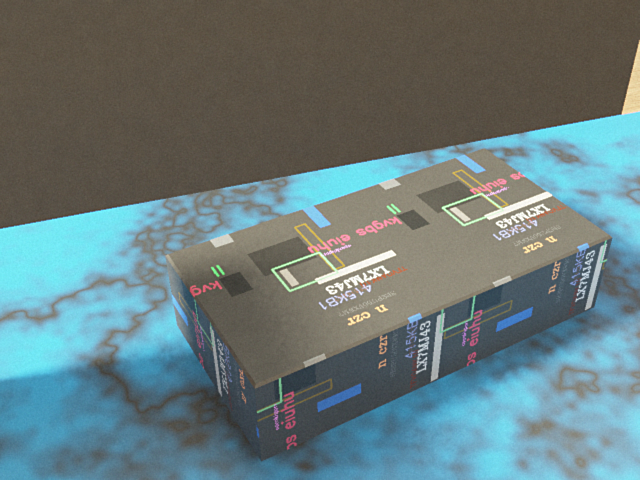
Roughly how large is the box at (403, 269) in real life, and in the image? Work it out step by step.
Real size ≈ 13.6 cm
Edges: (201, 363), (557, 199)
Size in pixels = √((557 - 201)² + (363 - 199)²) = 392 px
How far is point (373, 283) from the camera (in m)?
0.249
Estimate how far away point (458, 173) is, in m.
0.298
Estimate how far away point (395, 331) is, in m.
0.234
